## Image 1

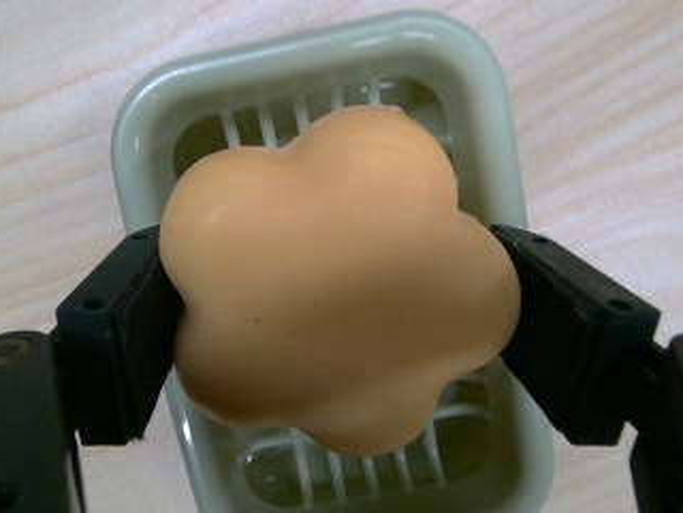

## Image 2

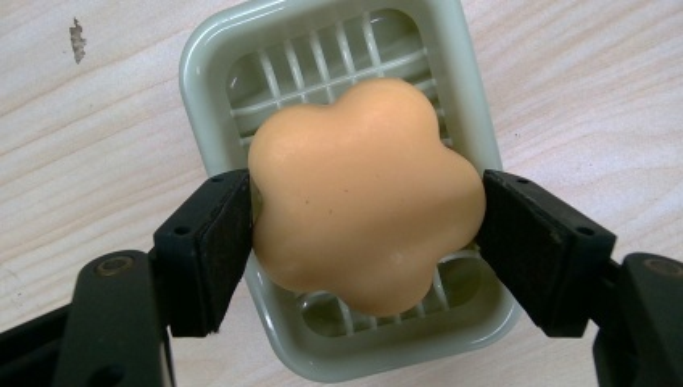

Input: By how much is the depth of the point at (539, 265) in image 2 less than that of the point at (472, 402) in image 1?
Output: 4.2 centimetres.
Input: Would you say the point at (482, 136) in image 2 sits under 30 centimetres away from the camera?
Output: Yes.
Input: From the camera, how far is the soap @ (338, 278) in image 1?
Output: 7.3 centimetres.
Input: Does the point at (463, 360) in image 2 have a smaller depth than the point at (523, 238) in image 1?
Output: No.
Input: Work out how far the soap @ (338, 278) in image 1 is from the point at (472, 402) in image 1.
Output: 6.5 centimetres.
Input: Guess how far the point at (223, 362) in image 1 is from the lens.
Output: 7.6 centimetres.
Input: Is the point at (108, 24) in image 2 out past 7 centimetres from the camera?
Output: Yes.
